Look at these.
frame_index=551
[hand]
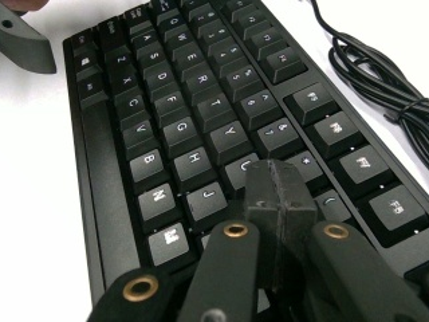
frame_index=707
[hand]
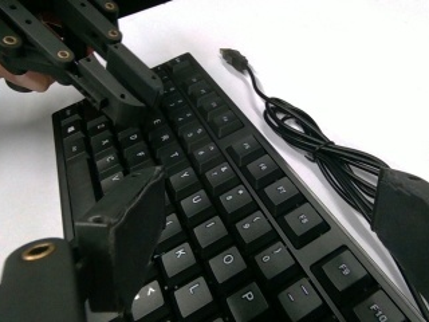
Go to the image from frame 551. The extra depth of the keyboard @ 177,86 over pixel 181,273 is 5 cm.
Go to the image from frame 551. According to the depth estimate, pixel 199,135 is 13 cm from the camera.
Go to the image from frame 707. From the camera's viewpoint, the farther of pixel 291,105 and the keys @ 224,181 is pixel 291,105.
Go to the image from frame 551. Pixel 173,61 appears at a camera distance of 17 cm.
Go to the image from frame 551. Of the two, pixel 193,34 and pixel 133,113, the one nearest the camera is pixel 133,113.
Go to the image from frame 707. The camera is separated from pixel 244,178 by 16 cm.
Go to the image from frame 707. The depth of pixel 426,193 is 7 cm.
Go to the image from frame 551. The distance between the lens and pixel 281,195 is 7 cm.
